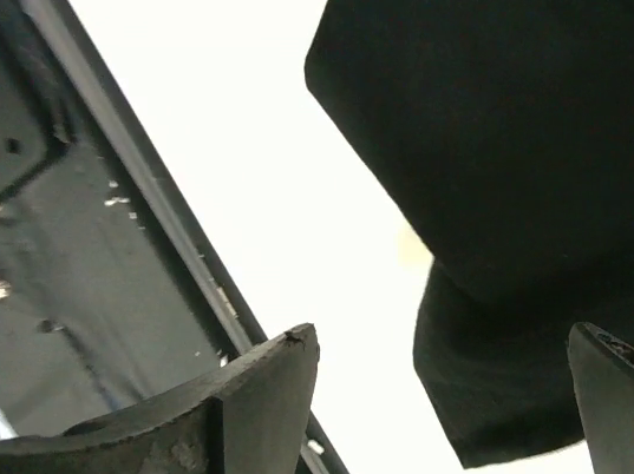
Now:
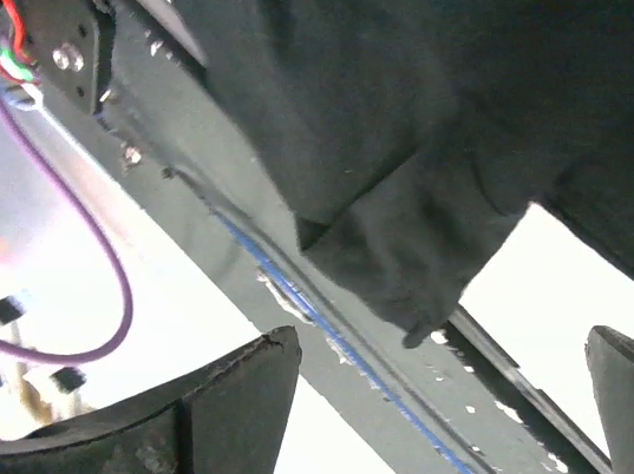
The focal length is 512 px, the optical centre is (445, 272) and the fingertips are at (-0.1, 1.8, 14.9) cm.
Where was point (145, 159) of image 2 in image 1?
[15, 300]
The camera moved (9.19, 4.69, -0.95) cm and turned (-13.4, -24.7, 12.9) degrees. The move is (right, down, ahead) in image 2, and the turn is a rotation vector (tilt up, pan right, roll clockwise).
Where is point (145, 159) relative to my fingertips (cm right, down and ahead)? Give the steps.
Same point in image 1: (15, 300)
Lens distortion: small
Corrected for the turn = (15, 300) rotated by (13.4, 24.7, -12.9) degrees = (305, 240)
Shift in x = 305 − 145 = 160 px
Pixels from centre = 305 − 445 = -140 px
Depth = (focal length × move right − pixels from centre × move ahead) ÷ shift = (512 × 9.19 − (-140) × (-0.95)) ÷ 160 = (4705.28 − 133) ÷ 160 = 4572.28 ÷ 160 = 28.6 cm
Right of the camera ≈ -16.9 cm
Down from the camera ≈ -6.4 cm
From the fingertips = (right, down, depth) − fingertips = (-16.9, -6.4, 28.6) − (-0.1, 1.8, 14.9) = (-16.8, -8.2, 13.7) cm
Between the fingers? no
